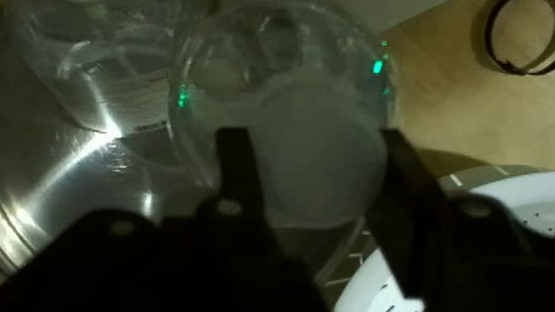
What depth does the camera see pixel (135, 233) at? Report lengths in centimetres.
11.7 centimetres

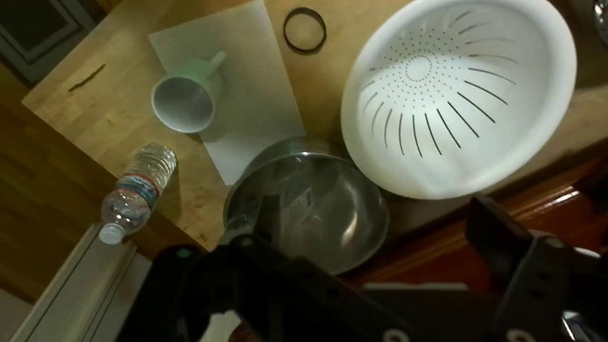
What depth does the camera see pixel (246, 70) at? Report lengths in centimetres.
52.9 centimetres

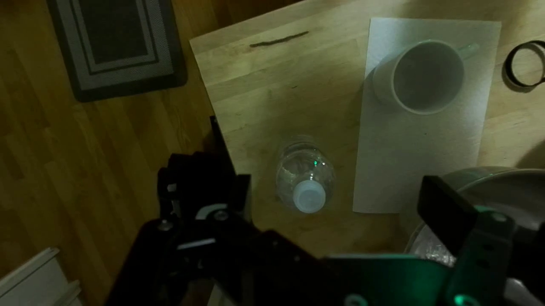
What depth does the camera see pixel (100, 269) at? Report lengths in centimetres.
153.4 centimetres

